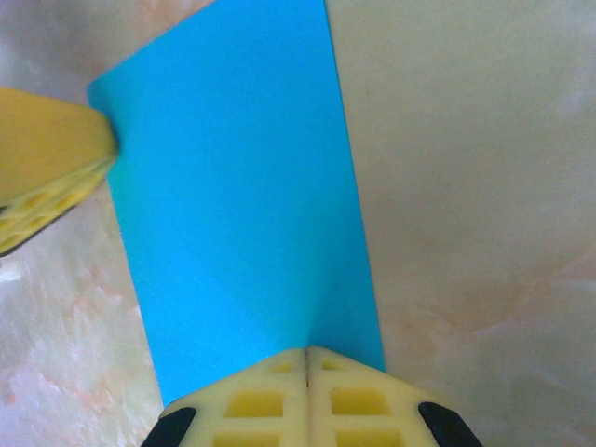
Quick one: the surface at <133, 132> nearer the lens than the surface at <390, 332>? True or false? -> false
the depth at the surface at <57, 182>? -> roughly 104 mm
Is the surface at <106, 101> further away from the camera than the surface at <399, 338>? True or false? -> true
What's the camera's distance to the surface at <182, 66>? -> roughly 99 mm
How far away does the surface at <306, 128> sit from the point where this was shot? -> roughly 81 mm
